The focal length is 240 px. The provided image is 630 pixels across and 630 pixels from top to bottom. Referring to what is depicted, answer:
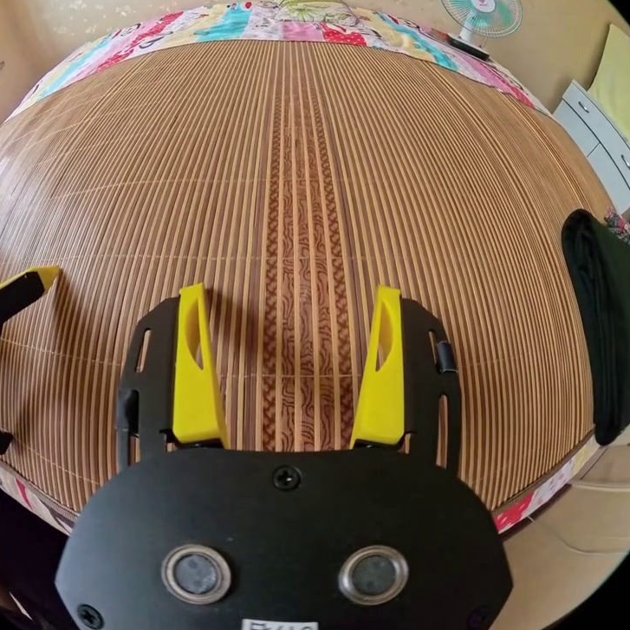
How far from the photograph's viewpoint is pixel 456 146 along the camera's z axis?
263 mm

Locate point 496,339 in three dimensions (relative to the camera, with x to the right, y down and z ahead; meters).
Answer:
(0.165, 0.025, 0.187)

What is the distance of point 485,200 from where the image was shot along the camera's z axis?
23.7cm

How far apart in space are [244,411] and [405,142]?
1.112ft

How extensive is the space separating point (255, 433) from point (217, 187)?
21.1 centimetres

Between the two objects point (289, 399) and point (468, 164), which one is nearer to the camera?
point (289, 399)

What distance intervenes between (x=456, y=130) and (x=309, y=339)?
39.9cm

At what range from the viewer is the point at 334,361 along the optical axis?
167mm

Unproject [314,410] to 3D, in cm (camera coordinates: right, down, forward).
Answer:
(0.0, 6.4, 15.7)

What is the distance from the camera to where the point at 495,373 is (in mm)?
178

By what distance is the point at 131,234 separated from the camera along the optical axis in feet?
0.560

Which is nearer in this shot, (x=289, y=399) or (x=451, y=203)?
(x=289, y=399)

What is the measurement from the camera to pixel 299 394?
0.522 feet

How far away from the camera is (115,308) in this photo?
0.153m

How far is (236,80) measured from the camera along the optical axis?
0.256 meters

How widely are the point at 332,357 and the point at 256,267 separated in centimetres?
8.7

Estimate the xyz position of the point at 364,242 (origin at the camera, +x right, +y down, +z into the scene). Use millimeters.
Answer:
(43, -60, 197)

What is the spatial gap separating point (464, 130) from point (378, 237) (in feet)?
1.034

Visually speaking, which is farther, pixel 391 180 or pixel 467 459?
pixel 391 180

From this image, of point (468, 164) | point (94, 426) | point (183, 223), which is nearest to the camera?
point (94, 426)

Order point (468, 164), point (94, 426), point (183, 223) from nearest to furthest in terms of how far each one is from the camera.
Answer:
1. point (94, 426)
2. point (183, 223)
3. point (468, 164)

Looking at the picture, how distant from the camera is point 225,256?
17.8 centimetres

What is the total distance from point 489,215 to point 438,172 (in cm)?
7.9
